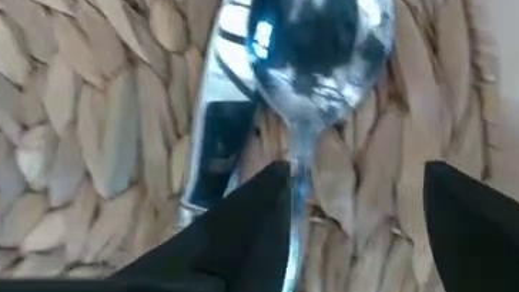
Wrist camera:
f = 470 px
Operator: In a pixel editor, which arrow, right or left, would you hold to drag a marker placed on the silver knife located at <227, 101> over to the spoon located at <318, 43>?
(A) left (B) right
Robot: B
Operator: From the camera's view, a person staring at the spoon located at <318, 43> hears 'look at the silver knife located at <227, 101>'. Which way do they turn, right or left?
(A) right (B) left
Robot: B
